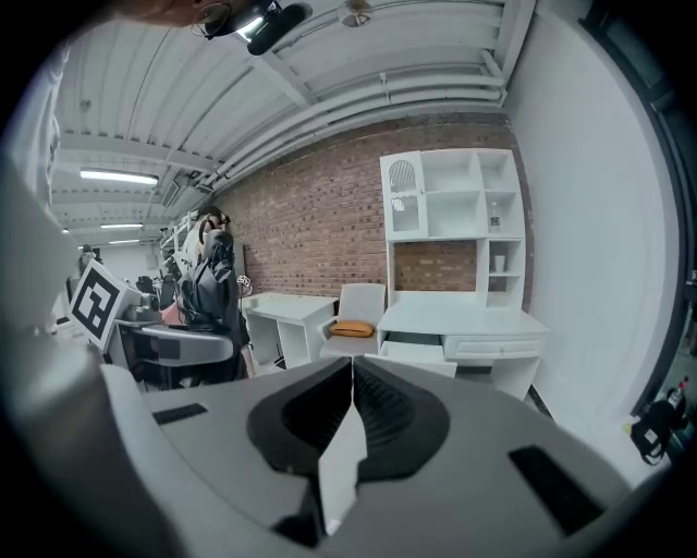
I need the actual distance from the white desk at (467, 322) to the open drawer at (430, 354), not the on-screen one.
0.29 metres
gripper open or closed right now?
It looks closed, with the two black fingertips together.
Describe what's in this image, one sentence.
A fisheye wrist view of a room with a brick wall, a white desk with a shelving hutch, a light chair holding an orange cushion, and a gripper in the foreground.
depth check: the white chair at (354, 317) vs the white desk at (467, 322), which is farther
The white chair
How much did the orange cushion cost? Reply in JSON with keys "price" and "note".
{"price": null, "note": "can't tell the price from a photo"}
Estimate depth: the spot at (474, 266).
1.22 metres
